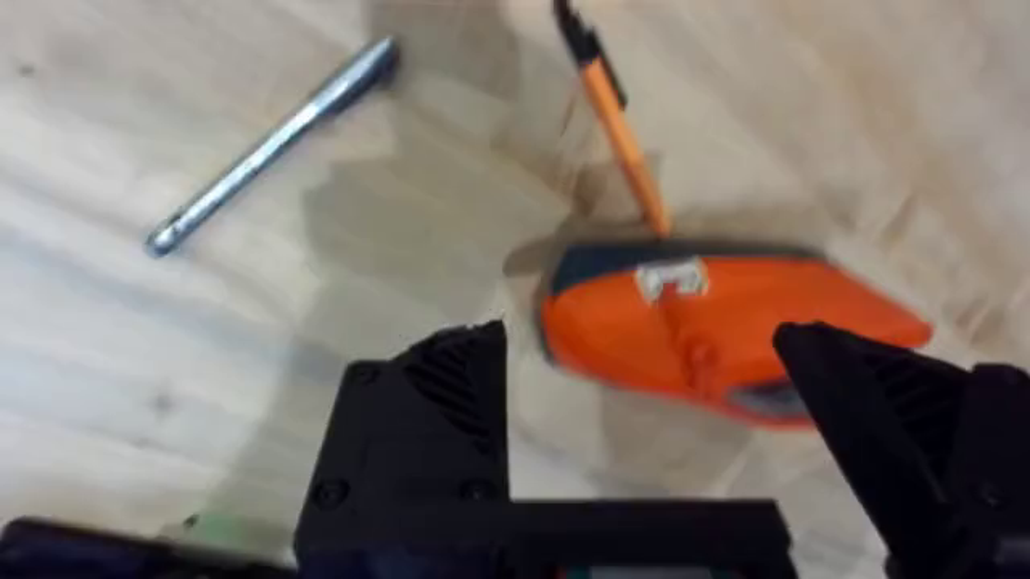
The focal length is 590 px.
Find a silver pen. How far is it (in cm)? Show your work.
Position in the image: (266, 148)
Opposite edges: (147, 246), (398, 45)
Apparent span = sqrt((398 - 147)**2 + (246 - 45)**2) = 322 px
Actual span ~ 14.4 cm
Depth = focal length * actual span / apparent span = 590 * 14.4 / 322 = 26.4 cm
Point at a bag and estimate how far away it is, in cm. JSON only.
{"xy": [708, 324], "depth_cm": 30.0}
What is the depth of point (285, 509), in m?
0.357
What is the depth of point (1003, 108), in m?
0.398
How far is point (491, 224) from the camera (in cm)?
31.8
